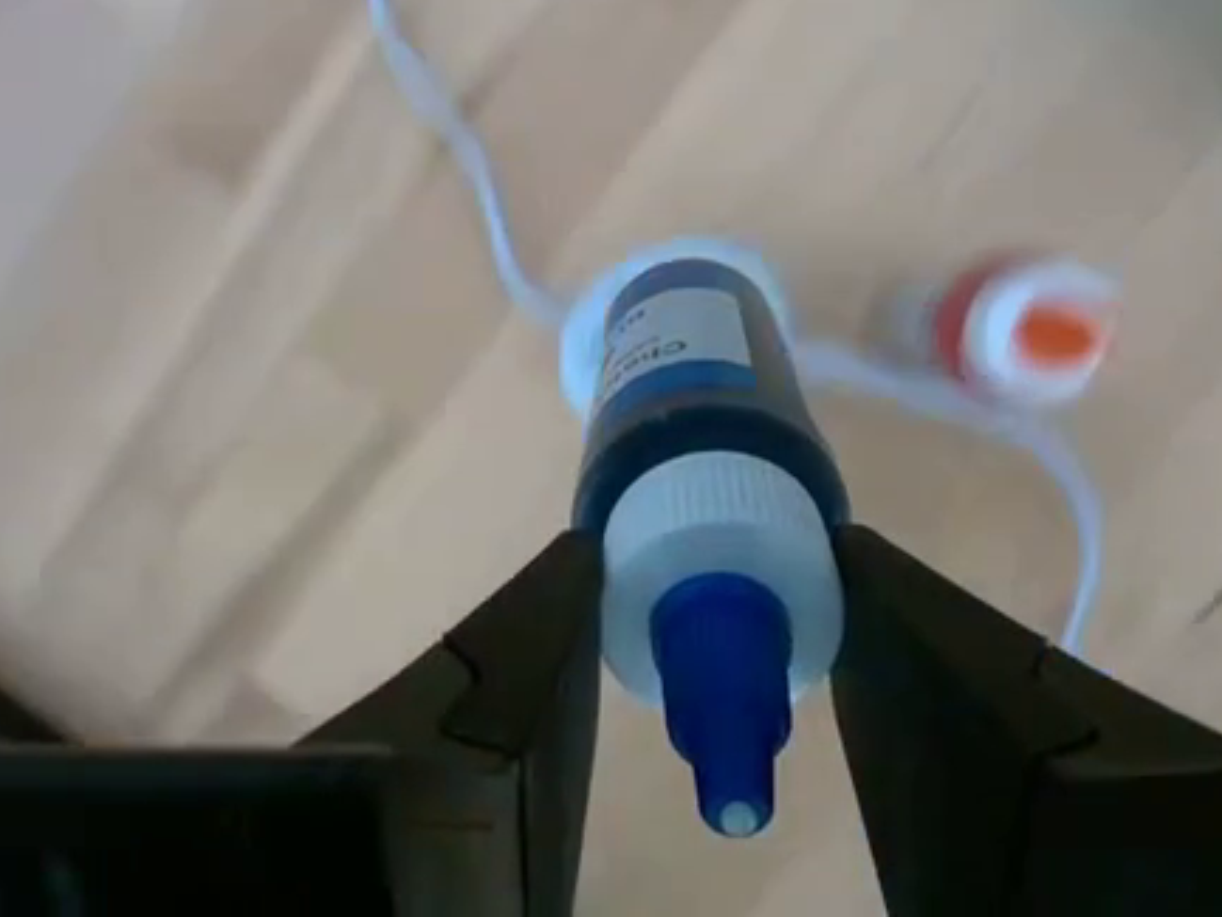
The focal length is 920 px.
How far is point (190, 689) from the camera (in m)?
0.31
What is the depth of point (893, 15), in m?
0.28
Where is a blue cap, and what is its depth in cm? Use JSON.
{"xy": [718, 616], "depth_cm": 8.9}
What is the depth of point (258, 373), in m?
0.30
